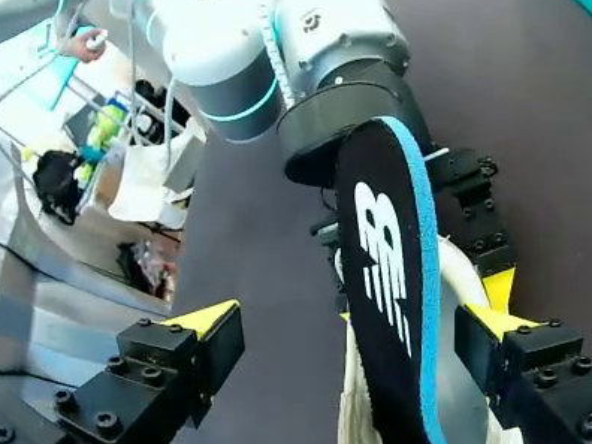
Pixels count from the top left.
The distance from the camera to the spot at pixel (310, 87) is eight inches.
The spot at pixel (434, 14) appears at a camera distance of thirteen inches.
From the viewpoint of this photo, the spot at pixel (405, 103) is six inches away.
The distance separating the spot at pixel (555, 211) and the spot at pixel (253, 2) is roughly twelve inches.
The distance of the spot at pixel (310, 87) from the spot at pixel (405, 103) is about three inches.
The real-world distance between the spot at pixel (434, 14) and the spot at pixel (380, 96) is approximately twelve inches.
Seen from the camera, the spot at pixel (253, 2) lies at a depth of nine inches.
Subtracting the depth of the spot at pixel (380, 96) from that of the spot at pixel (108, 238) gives seventy-one inches.
